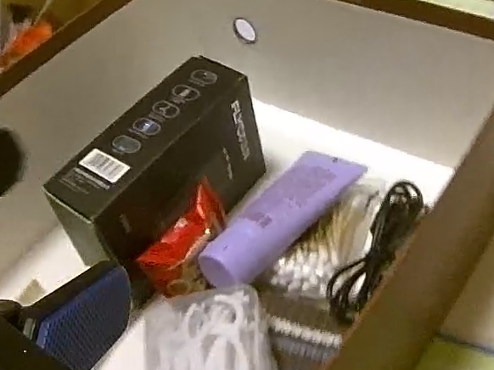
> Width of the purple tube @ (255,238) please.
0.031 metres
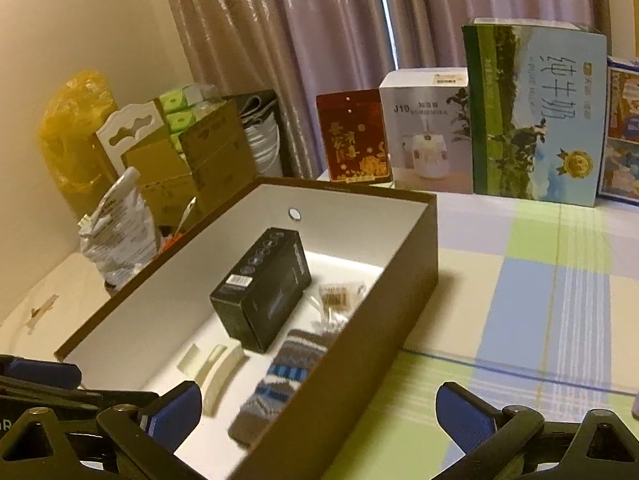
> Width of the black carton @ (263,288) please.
0.086 metres
